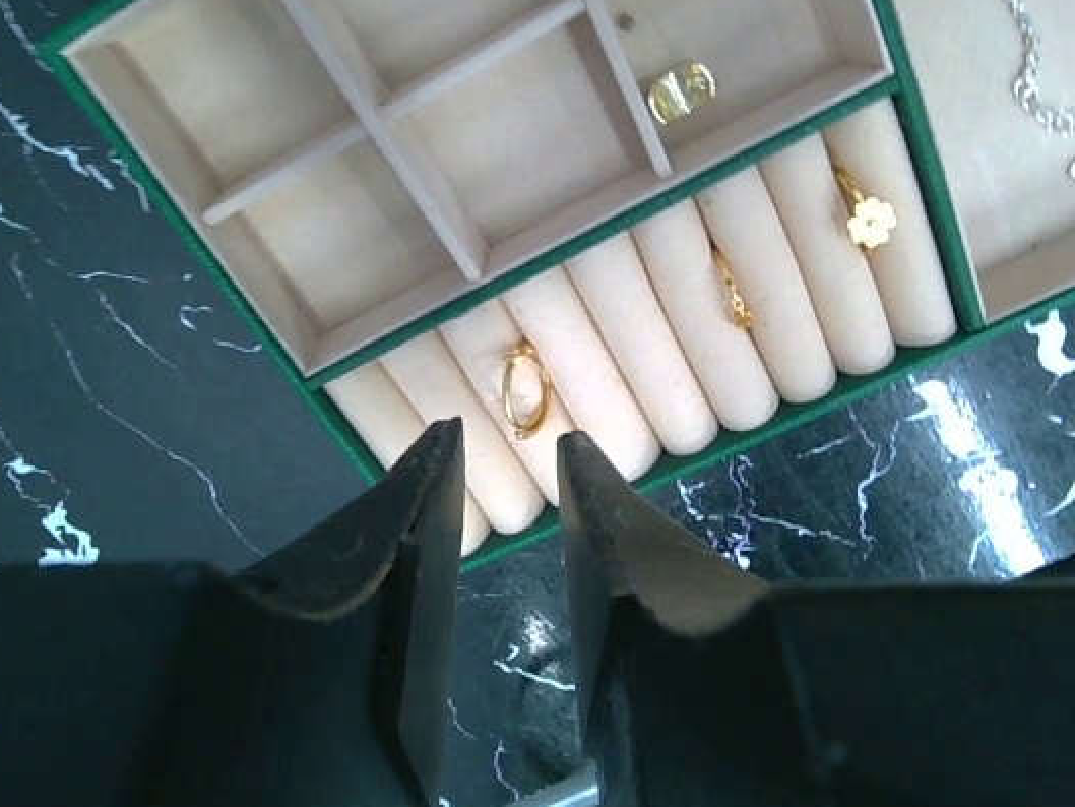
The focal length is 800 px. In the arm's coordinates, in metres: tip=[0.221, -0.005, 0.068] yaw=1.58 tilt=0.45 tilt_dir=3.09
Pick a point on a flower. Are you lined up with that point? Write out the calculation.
Flower: pixel (866, 220)
Spot straight below the gripper: (511, 347)
Error right in the picture ≈ 0.076 m
Error up in the picture ≈ 0.034 m
Picture right, in the arm's axes = (cos(yaw), sin(yaw)) = (cos(1.58), sin(1.58)) = (-0.009, 1.000)
Picture up, in the arm's axes = (-sin(yaw), cos(yaw)) = (-1.000, -0.009)
Move = error right × picture right + error up × picture up = 0.076 × (-0.009, 1.000) + 0.034 × (-1.000, -0.009) = (-0.035, 0.076) m
New position = tip + move = (0.221, -0.005) + (-0.035, 0.076) = (0.186, 0.071) m
Length of the move = √((-0.035)² + 0.076²) = 0.084 m
Lined up (within 0.02 m)? 0.084 ≥ 0.02, so no
